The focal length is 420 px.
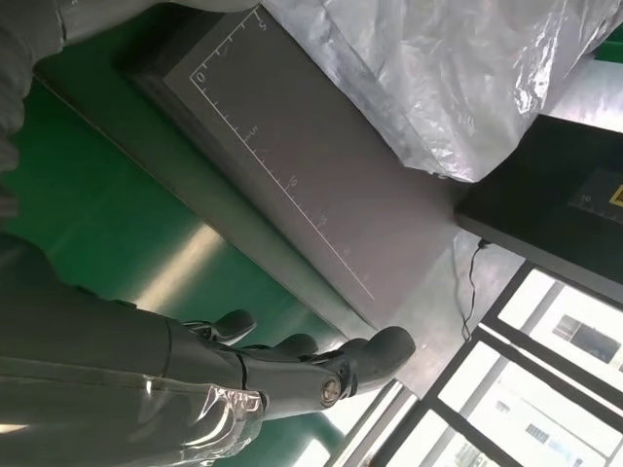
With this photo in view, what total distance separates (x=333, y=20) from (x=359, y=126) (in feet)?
0.322

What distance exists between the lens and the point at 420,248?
1.436ft

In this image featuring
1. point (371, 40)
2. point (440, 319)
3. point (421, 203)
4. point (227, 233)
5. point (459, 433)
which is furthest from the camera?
point (459, 433)

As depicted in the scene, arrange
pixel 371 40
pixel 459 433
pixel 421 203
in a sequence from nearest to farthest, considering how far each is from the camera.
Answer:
pixel 371 40, pixel 421 203, pixel 459 433

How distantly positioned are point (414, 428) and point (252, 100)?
2750mm

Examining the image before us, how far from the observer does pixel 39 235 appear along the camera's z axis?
0.232 m

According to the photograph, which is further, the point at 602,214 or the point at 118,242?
the point at 602,214

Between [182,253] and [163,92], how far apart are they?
0.125 m

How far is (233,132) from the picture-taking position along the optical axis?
238 millimetres

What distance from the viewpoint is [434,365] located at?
713 millimetres

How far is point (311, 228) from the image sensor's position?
31.6 centimetres

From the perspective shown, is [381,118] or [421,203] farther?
[421,203]

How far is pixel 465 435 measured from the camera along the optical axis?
2536mm

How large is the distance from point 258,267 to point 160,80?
186 millimetres

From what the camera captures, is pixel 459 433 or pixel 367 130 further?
pixel 459 433

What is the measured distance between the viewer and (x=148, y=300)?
29.6 cm

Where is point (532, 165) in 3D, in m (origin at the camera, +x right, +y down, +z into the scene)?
(0.226, -0.069, 0.432)

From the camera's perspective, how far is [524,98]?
280 mm

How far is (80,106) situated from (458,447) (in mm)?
2862

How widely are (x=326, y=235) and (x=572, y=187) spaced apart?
25.3 centimetres

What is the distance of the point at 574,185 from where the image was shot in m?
0.403

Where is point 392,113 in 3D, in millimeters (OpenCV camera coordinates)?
(50, -73, 258)

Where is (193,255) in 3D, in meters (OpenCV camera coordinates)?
(-0.087, 0.016, 0.305)
